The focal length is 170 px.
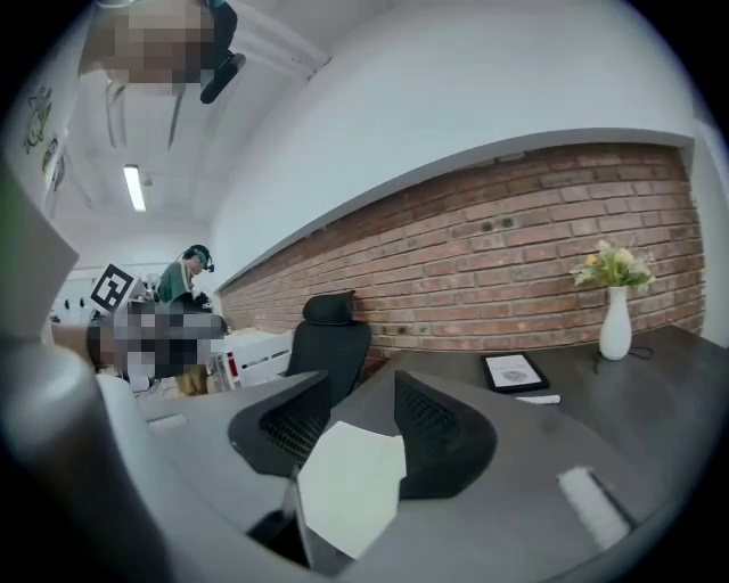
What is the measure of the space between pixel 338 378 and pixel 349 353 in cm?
10.7

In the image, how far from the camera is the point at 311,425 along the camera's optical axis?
0.082m

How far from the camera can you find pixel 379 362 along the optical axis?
2.672 feet

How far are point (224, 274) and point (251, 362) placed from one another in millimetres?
2011

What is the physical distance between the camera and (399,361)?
0.624 meters

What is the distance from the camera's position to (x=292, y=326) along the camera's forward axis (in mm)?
1271

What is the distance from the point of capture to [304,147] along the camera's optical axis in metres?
0.837

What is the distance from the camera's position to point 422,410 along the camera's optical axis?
0.079 m

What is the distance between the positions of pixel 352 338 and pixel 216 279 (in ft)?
10.537

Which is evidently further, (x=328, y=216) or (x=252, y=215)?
(x=252, y=215)

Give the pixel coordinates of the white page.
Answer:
(347, 484)

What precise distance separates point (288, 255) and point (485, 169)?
4.175ft

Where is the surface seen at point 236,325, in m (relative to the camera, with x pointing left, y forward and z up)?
(2.048, 2.379, -0.590)

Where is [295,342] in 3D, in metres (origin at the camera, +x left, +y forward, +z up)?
(0.374, 0.891, -0.296)

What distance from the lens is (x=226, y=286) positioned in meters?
2.621

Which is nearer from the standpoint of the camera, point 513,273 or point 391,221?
point 513,273

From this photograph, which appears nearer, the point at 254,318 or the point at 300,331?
the point at 300,331

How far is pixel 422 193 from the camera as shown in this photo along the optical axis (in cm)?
62.9
